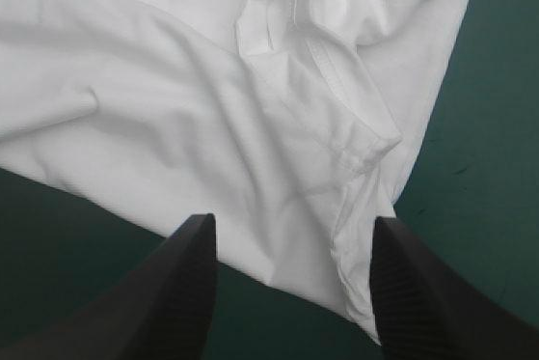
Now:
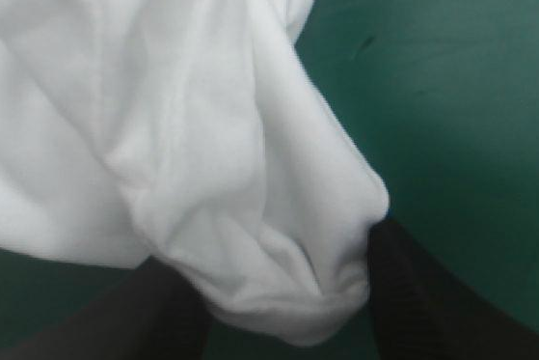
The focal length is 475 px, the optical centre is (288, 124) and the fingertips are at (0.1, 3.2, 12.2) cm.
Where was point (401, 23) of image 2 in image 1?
[434, 206]
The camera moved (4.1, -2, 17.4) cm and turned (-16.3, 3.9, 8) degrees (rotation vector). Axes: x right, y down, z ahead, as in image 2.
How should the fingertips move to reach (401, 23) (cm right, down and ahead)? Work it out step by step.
Same point in image 1: (434, 206)
Lens distortion: small
With the camera's turn undone = (434, 206) rotated by (16.3, -3.9, -8) degrees = (399, 51)
Shift in y = 51 - 23 = 28 px
Pixels from centre = 51 - 124 = -73 px
Depth = (focal length * move down - pixels from centre * move ahead) / shift = (475 * (-2) - (-73) * 17.4) / 28 = (-950 - (-1270.2)) / 28 = 320.2 / 28 = 11.4 cm
Right of the camera = (x - centre x) * depth / focal length = (401 - 288) * 11.4 / 475 = 2.7 cm
Down from the camera = (y - centre y) * depth / focal length = (23 - 124) * 11.4 / 475 = -2.4 cm
Offset = (right, down, depth) - fingertips = (2.7, -2.4, 11.4) - (0.1, 3.2, 12.2) = (2.6, -5.6, -0.8) cm
Would the fingertips close on that exact spot? no
